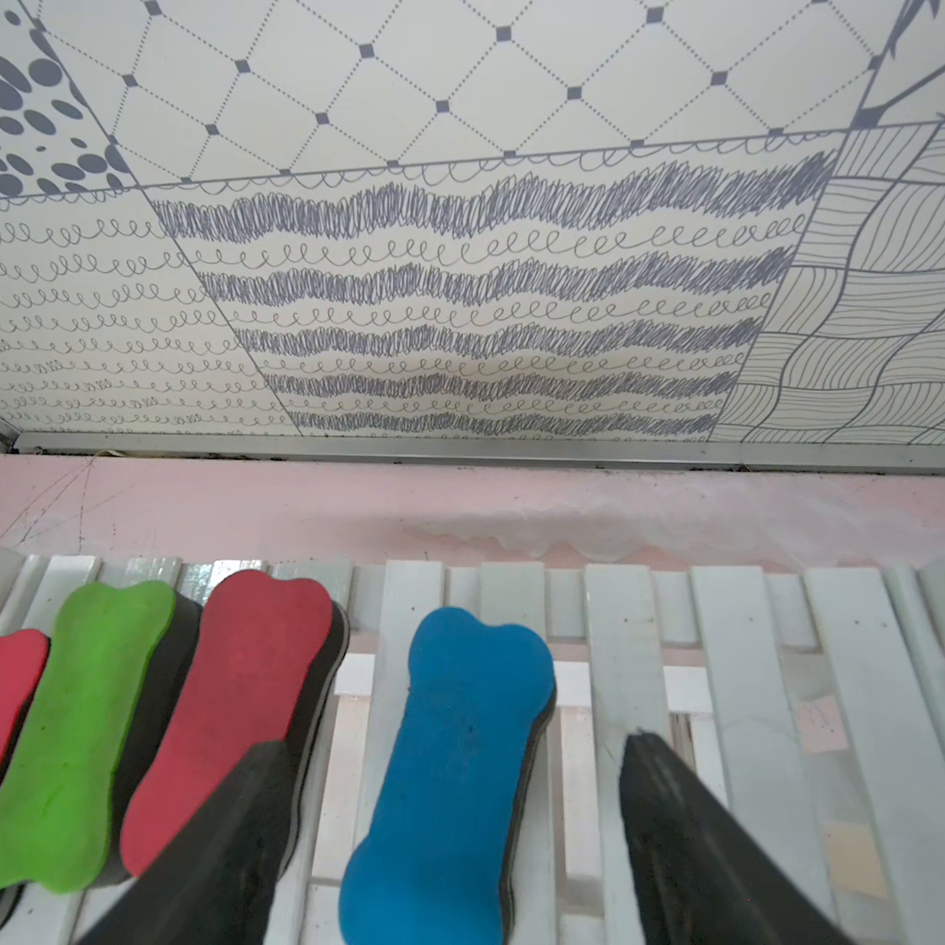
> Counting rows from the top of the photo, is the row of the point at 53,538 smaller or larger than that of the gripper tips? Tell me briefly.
The row number is smaller for the point at 53,538.
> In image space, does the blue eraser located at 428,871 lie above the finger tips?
No.
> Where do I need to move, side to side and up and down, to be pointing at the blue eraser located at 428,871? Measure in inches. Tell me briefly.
Move 0.2 inches left and 1.3 inches down to align with the blue eraser located at 428,871.
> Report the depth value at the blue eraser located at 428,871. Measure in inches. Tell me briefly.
About 4.4 inches.
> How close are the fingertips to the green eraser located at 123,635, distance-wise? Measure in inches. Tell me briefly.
4.2 inches, roughly.
